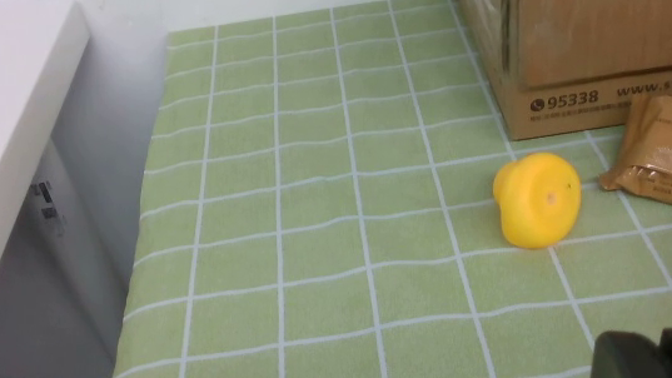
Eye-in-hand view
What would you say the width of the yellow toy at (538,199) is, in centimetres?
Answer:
4
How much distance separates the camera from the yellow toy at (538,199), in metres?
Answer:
0.37
